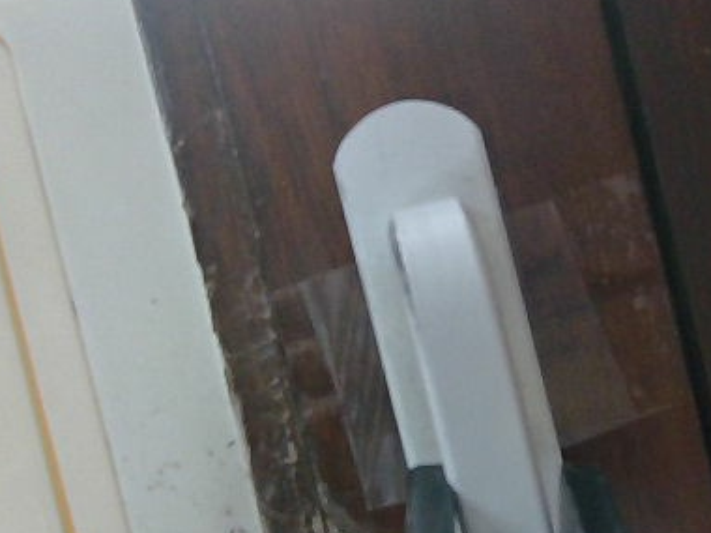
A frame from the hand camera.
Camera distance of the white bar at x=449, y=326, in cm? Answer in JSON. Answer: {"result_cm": 14.0}
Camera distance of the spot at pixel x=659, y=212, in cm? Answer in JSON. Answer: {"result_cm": 17.0}
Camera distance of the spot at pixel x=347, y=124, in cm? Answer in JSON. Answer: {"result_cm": 17.4}
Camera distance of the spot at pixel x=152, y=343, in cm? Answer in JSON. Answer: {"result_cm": 18.4}
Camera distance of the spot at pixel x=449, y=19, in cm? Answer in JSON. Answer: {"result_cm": 17.3}
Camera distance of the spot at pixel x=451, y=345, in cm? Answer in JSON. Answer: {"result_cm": 14.0}
